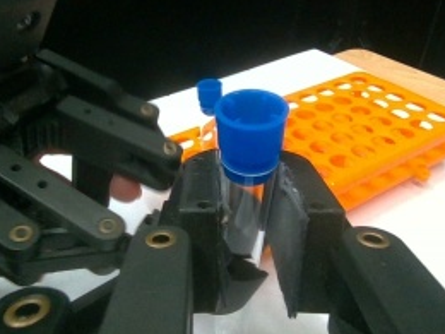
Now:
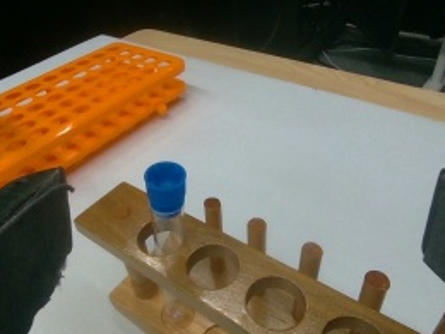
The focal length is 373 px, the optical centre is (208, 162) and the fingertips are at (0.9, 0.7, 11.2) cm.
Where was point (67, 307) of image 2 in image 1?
out of view
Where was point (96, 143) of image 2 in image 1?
[346, 205]
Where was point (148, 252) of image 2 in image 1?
out of view
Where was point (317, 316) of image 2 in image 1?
out of view
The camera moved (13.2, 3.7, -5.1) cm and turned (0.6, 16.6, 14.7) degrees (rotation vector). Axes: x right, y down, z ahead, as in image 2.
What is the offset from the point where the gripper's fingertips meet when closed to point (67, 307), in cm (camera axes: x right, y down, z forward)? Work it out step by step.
Same point in image 1: out of view, so can't triangulate
Depth by eye ≈ 24.3 cm
Right of the camera = (x − centre x) × depth ÷ focal length = (67 − 208) × 24.3 ÷ 373 = -9.2 cm
Down from the camera = (y − centre y) × depth ÷ focal length = (307 − 162) × 24.3 ÷ 373 = 9.4 cm
Offset = (right, down, depth) − fingertips = (-9.2, 9.4, 24.3) − (0.9, 0.7, 11.2) = (-10.1, 8.7, 13.1) cm
Would closing now pinch that exact spot? no
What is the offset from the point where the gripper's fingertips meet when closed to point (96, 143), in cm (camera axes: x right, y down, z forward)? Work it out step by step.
Same point in image 1: (346, 205)
Lens distortion: small
With the camera's turn undone = (346, 205) rotated by (-0.6, -16.6, -14.7) degrees = (240, 185)
Disparity in x = 240 − 96 = 144 px
Pixels from centre = 240 − 208 = 32 px
Depth = (focal length × move right − pixels from centre × move ahead) ÷ disparity = (373 × 13.2 − 32 × (-5.1)) ÷ 144 = (4923.6 − (-163.2)) ÷ 144 = 5086.8 ÷ 144 = 35.3 cm
Right of the camera = (x − centre x) × depth ÷ focal length = (96 − 208) × 35.3 ÷ 373 = -10.6 cm
Down from the camera = (y − centre y) × depth ÷ focal length = (143 − 162) × 35.3 ÷ 373 = -1.8 cm
Offset = (right, down, depth) − fingertips = (-10.6, -1.8, 35.3) − (0.9, 0.7, 11.2) = (-11.5, -2.5, 24.1) cm
Would closing now pinch that exact spot? no
